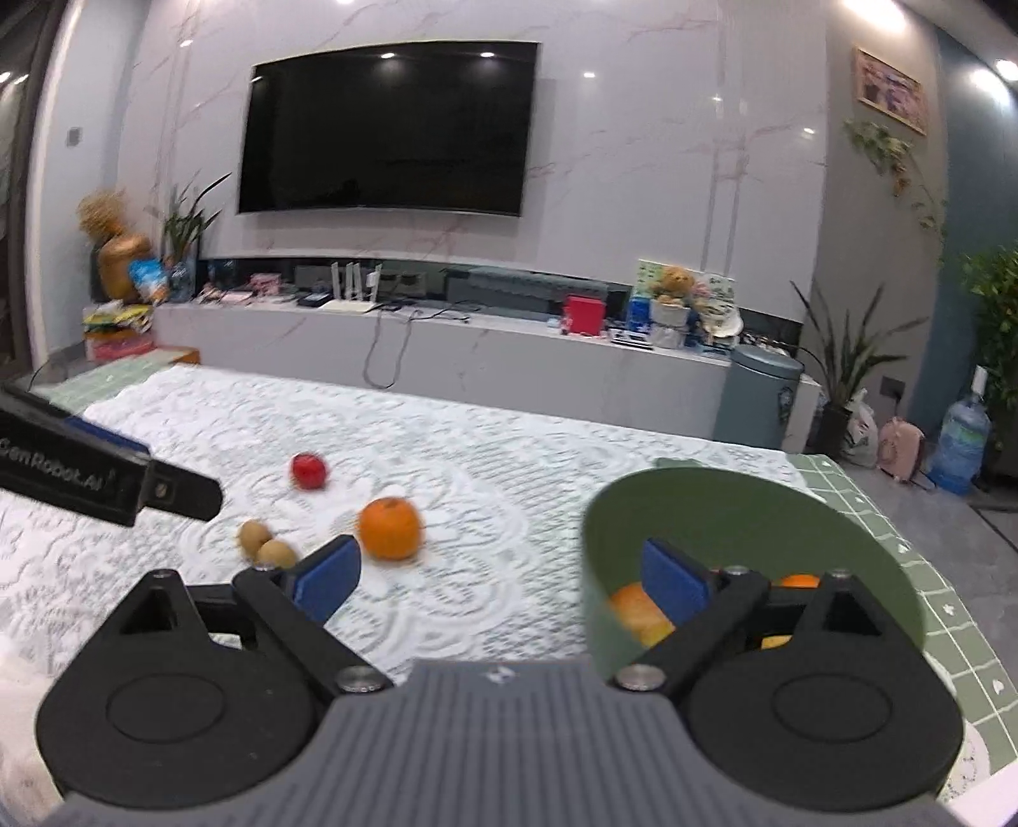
line length the orange @ (390, 528) to the bowl @ (732, 509) = 22.4 cm.
width of the orange = 4.5 cm.
depth at the orange = 29.2 cm.
